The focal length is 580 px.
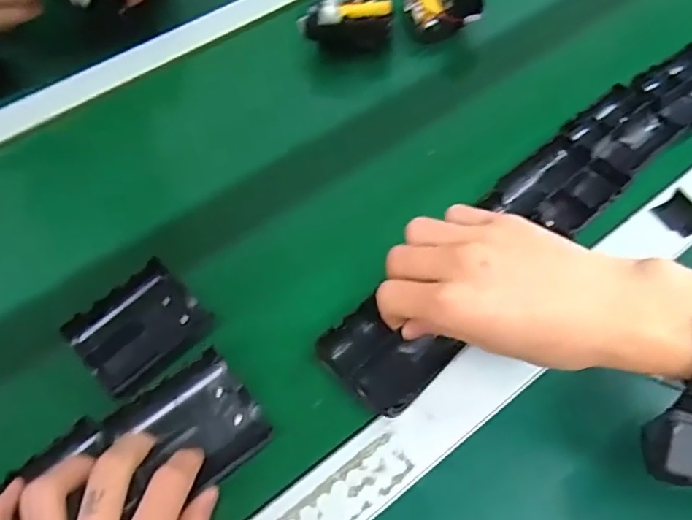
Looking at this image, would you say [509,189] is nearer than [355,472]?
No

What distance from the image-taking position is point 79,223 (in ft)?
1.816

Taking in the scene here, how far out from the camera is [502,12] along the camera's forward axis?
629 millimetres

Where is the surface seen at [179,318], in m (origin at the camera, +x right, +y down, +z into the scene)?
(-0.114, 0.040, 0.400)

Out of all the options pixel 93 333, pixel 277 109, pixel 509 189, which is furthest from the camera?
pixel 277 109

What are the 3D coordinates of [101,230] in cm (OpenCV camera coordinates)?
(-24.0, -2.9, 57.4)

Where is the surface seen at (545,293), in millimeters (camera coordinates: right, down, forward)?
(99, 16, 289)

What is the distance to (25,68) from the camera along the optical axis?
1.938 feet

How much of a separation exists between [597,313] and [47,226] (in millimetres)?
462

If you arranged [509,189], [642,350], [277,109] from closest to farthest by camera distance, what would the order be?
[642,350]
[509,189]
[277,109]

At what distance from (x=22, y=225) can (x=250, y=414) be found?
0.299 metres

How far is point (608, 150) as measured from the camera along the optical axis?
467 mm

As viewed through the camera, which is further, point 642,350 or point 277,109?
point 277,109

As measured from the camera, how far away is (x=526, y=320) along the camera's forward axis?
11.47 inches

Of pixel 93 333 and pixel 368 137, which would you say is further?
pixel 368 137

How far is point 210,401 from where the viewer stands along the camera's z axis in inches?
14.07

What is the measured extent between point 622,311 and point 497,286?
2.33 inches

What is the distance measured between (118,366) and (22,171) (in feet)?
0.810

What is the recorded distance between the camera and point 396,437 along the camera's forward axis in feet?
1.145

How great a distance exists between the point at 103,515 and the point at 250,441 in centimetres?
9.6

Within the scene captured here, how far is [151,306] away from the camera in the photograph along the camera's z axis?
1.319 feet

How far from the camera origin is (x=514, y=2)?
639 mm

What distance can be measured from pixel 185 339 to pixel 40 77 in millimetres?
381
